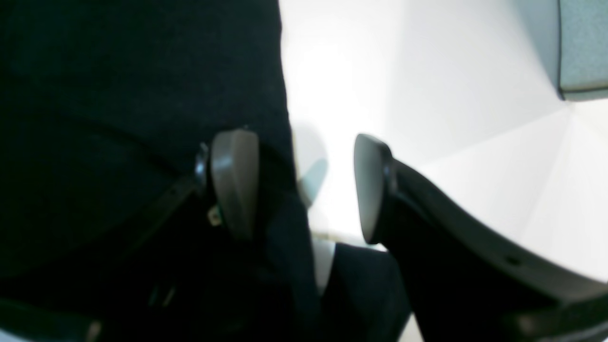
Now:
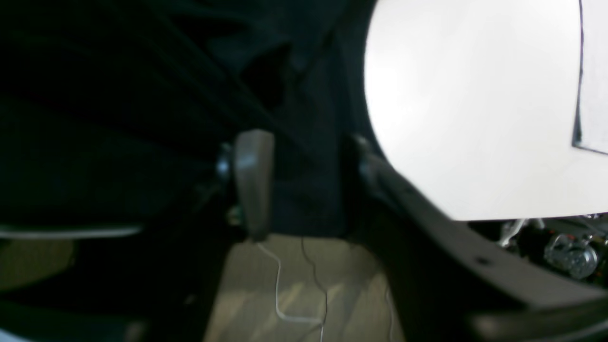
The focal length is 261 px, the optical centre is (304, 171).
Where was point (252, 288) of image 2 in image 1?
out of view
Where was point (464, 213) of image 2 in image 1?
out of view
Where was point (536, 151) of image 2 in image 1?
out of view
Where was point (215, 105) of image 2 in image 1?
out of view
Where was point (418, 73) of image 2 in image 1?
out of view
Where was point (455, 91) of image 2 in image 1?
out of view
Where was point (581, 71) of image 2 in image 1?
out of view
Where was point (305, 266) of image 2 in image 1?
out of view
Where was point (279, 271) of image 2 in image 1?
out of view
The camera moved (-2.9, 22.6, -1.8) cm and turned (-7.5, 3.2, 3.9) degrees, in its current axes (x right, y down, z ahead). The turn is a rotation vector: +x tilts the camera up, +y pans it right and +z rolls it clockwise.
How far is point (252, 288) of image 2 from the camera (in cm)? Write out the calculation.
In image 1: out of view, so can't triangulate
Depth ≈ 95.1 cm
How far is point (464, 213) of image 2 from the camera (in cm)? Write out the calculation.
In image 1: out of view, so can't triangulate
Depth ≈ 22.9 cm
